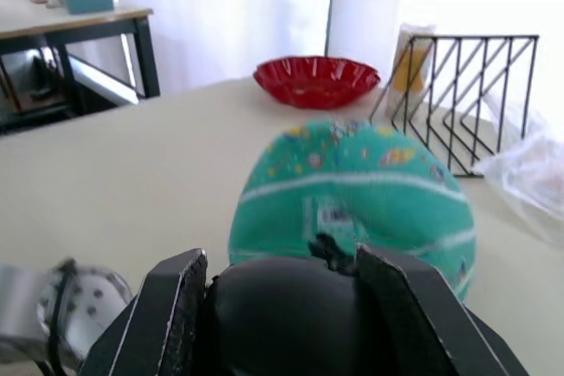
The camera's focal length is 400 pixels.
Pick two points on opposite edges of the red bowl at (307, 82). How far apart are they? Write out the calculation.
Physical size ≈ 21.9 cm
Endpoints: (258, 82), (378, 82)
Apparent size = 378 − 258 = 120 px
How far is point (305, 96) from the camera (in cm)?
69.8
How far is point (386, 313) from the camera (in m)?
0.07
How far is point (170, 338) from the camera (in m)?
0.06
